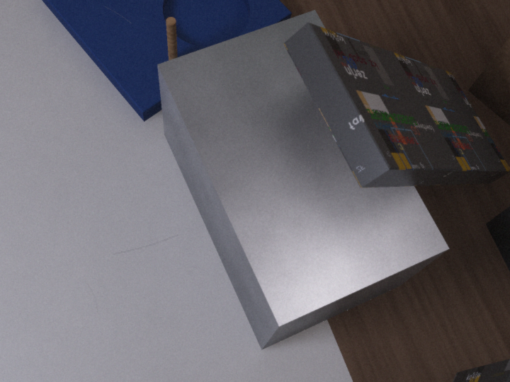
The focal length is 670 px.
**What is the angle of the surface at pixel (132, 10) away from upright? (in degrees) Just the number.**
90

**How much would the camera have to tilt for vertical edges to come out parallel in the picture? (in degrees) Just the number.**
69

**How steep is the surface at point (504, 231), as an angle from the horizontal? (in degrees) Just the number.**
90

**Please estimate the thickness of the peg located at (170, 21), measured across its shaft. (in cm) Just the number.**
0.5

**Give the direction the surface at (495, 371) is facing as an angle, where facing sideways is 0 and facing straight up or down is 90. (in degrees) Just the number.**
0

